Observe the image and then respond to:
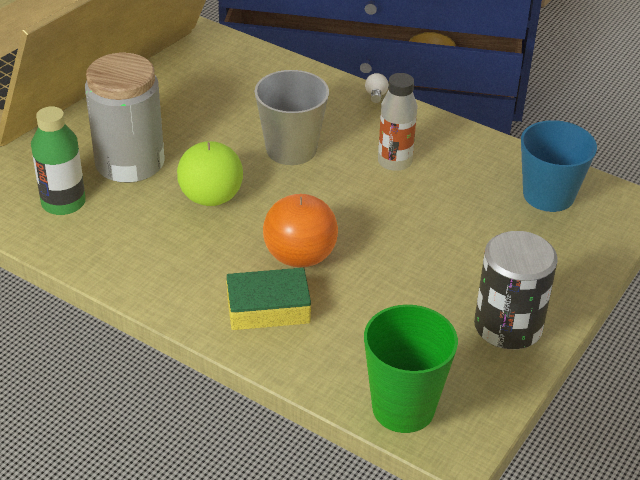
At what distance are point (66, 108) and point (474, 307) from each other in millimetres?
613

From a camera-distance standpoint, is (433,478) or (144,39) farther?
(144,39)

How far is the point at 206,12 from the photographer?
295.0cm

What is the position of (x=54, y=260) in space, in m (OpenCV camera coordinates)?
(-0.300, 0.023, 1.381)

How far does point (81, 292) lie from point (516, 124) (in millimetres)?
1500

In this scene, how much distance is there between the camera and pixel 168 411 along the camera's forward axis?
2.030m

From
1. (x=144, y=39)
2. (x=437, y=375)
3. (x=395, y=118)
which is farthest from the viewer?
(x=144, y=39)

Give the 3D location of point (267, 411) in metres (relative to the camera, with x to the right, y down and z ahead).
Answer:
(-0.087, 0.286, 2.034)

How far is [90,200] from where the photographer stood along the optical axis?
145.9 centimetres

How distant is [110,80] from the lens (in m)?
1.404

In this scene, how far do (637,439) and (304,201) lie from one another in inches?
36.58

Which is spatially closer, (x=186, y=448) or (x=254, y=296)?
(x=254, y=296)

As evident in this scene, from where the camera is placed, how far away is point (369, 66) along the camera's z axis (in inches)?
96.79

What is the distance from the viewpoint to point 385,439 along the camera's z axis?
3.943ft

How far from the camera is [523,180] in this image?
1463 millimetres

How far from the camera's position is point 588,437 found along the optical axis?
79.08 inches

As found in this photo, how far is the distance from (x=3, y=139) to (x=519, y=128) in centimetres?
139.0

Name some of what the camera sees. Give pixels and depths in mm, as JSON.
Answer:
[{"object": "cup", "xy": [408, 350], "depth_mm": 1224}, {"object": "bulb", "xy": [376, 86], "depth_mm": 1606}]
